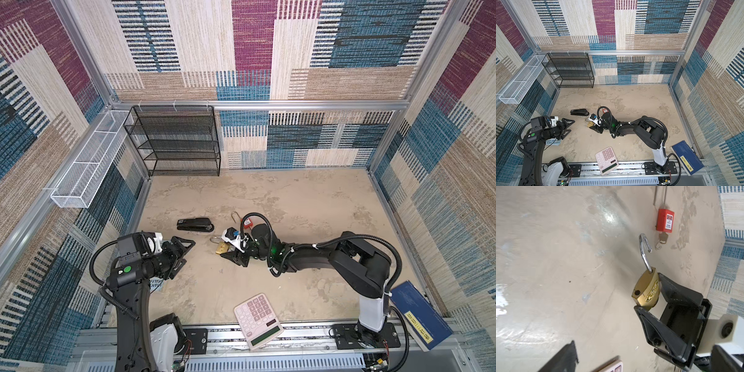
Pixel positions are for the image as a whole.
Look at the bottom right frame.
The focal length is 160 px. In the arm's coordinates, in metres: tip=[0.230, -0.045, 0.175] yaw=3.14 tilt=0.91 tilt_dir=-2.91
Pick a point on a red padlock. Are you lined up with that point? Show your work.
Red padlock: at (665, 219)
Where the gripper would land if it went straight down: (529, 281)
Error right in the image ~ 0.260 m
Error up in the image ~ 0.055 m
Image right, in the arm's axes = (cos(yaw), sin(yaw)) = (cos(3.14), sin(3.14)) = (-1.000, 0.002)
Image up, in the arm's axes = (-sin(yaw), cos(yaw)) = (-0.002, -1.000)
Move = error right * image right + error up * image up = 0.260 * (-1.000, 0.002) + 0.055 * (-0.002, -1.000) = (-0.260, -0.054) m
New position = tip + move = (0.230, -0.045) + (-0.260, -0.054) = (-0.030, -0.099) m
Length of the move = sqrt((-0.260)**2 + (-0.054)**2) = 0.266 m
Lined up (within 0.02 m)? 0.266 >= 0.02, so no
